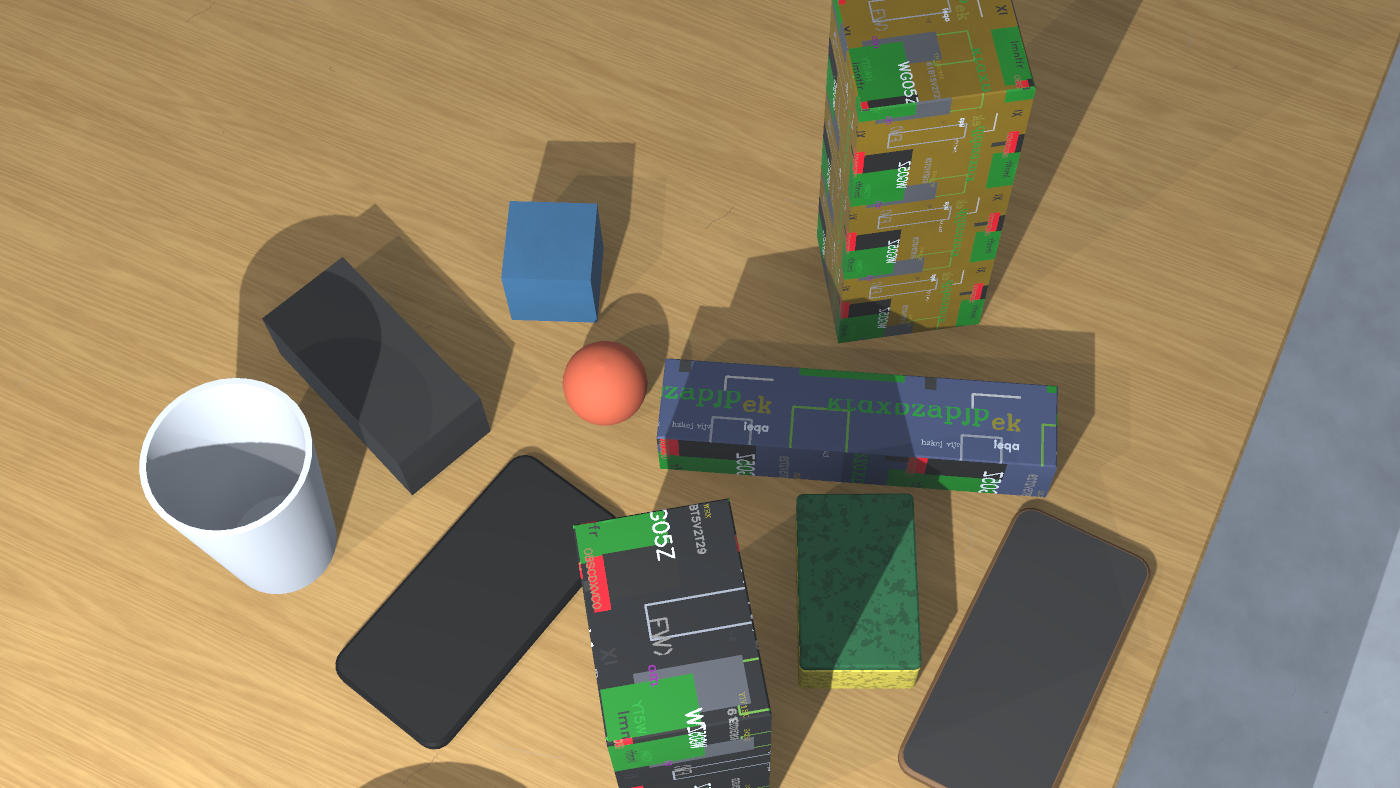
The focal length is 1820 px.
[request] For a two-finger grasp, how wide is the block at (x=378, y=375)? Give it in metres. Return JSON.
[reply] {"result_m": 0.057}
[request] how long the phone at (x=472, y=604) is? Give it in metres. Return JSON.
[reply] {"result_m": 0.144}
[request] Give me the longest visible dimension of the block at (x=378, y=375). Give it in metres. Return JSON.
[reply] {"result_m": 0.117}
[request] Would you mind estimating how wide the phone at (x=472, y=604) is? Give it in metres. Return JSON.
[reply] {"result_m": 0.070}
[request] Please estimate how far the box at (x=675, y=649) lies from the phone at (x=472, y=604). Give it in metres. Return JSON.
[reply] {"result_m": 0.198}
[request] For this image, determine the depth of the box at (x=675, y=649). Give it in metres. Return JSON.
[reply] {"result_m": 0.715}
